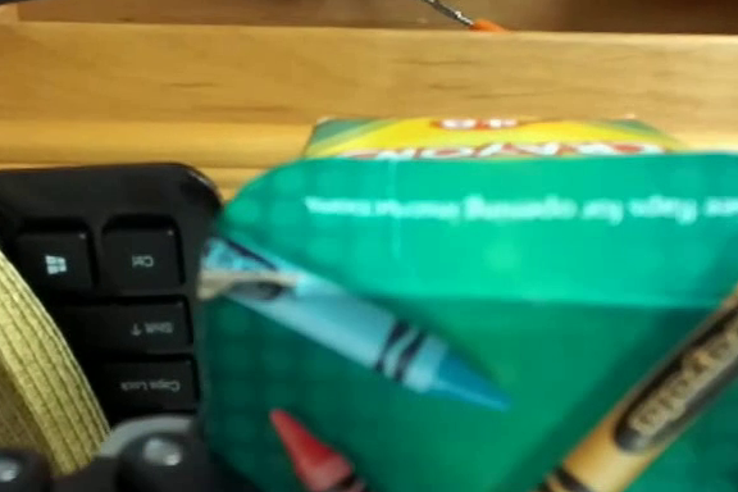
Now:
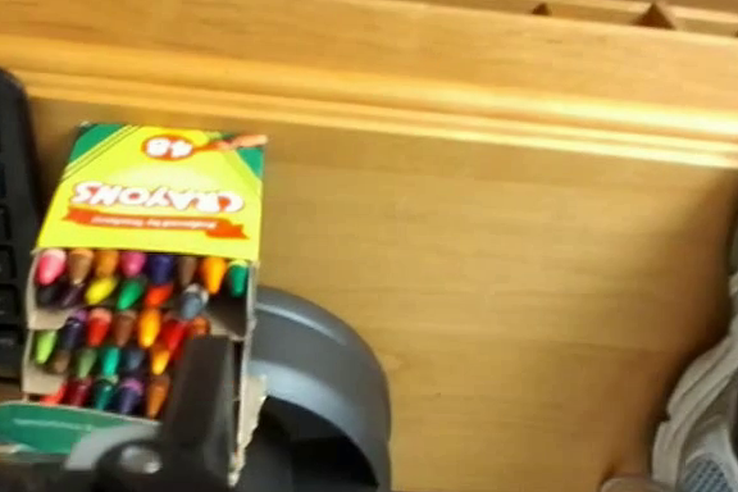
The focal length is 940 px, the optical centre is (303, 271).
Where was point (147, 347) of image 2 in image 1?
out of view
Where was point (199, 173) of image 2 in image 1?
hidden
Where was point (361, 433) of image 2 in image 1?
out of view
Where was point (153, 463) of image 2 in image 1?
on the gripper
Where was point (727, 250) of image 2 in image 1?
out of view
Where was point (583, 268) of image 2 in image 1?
out of view
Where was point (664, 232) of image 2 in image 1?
out of view
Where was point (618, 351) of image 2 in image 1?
out of view
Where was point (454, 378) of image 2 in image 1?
out of view
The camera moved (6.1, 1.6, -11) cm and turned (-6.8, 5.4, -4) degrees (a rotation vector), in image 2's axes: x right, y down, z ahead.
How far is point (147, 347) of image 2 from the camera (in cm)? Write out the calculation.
Match in image 1: out of view, so can't triangulate
Depth ≈ 30.6 cm
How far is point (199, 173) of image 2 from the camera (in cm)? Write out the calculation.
Match in image 1: hidden, so can't triangulate
Depth ≈ 34.6 cm
